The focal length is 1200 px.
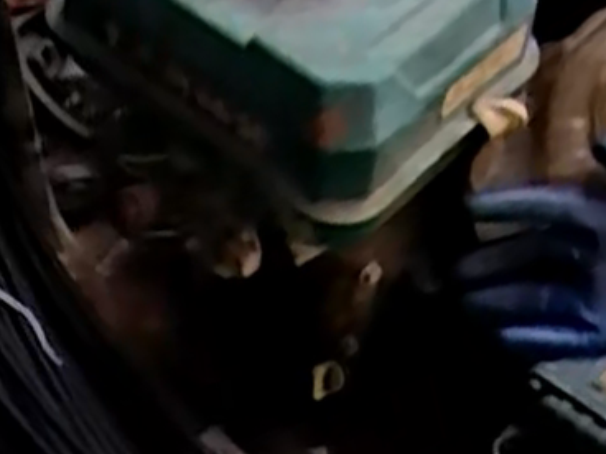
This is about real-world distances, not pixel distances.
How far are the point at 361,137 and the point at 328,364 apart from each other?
0.771ft

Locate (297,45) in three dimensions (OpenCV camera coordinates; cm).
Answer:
(-0.3, -9.3, 60.8)

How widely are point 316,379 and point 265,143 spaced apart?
0.739 ft

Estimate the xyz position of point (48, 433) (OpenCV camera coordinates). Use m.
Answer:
(-0.165, 0.134, 0.775)

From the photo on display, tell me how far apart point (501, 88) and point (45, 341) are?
33.3cm

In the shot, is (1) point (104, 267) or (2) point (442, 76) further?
(1) point (104, 267)

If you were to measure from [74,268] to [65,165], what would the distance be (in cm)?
13.2

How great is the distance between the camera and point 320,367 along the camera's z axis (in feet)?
2.596

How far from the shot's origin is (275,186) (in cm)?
63.5

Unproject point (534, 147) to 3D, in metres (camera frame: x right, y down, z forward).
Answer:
(0.141, -0.049, 0.733)

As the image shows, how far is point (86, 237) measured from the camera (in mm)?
961

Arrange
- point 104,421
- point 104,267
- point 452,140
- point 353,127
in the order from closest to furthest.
point 353,127 → point 452,140 → point 104,421 → point 104,267

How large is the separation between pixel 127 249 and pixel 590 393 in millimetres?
396

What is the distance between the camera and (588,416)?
67.2 centimetres

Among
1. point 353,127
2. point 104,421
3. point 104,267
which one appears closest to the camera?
point 353,127

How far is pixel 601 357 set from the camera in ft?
2.276

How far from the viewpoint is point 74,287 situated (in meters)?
0.870

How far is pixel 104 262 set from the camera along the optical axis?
92.7 cm

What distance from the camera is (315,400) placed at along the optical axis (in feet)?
2.711

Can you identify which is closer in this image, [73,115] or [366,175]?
[366,175]

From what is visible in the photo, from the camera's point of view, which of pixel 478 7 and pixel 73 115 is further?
pixel 73 115

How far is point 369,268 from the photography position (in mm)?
708

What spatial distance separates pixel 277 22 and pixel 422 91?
0.083m
